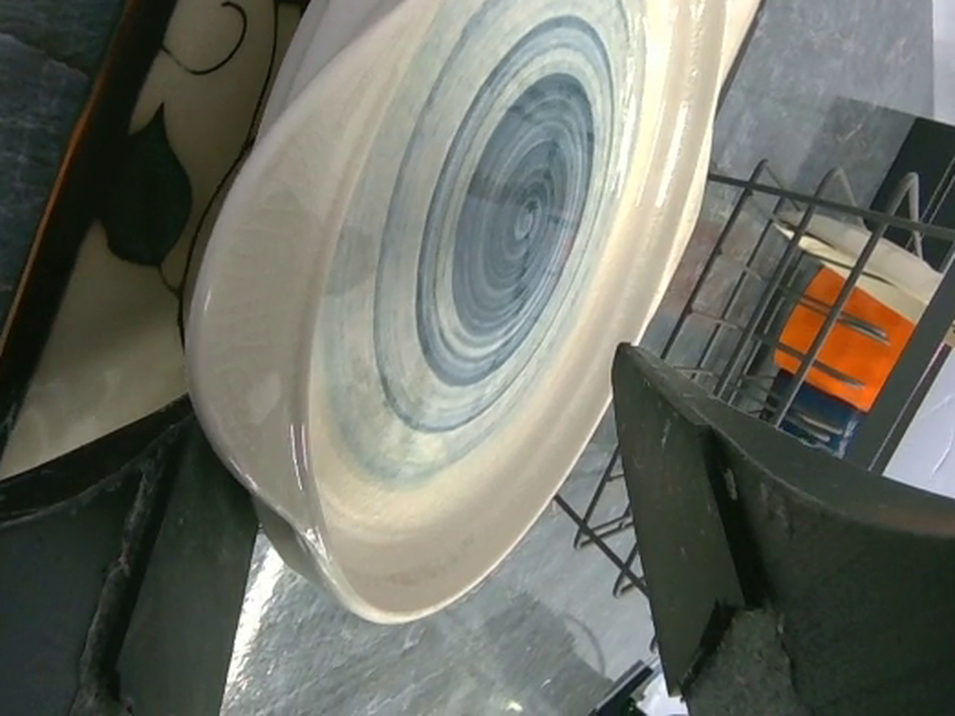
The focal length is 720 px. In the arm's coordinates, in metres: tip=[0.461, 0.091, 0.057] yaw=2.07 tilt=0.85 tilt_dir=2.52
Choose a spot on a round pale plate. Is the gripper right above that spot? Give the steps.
Round pale plate: at (460, 211)
Going straight down, the gripper lands at: (393, 334)
Gap right in the picture ≈ 0.024 m
Gap up in the picture ≈ 0.021 m
Picture right, in the arm's axes = (cos(yaw), sin(yaw)) = (cos(2.07), sin(2.07)) = (-0.479, 0.878)
Picture up, in the arm's axes = (-sin(yaw), cos(yaw)) = (-0.878, -0.479)
Move = gap right × picture right + gap up × picture up = 0.024 × (-0.479, 0.878) + 0.021 × (-0.878, -0.479) = (-0.030, 0.011) m
Goal = tip + move = (0.461, 0.091) + (-0.030, 0.011) = (0.431, 0.102) m
Length of the move = √((-0.030)² + 0.011²) = 0.032 m
Lined up (within 0.02 m)? 0.032 ≥ 0.02, so no
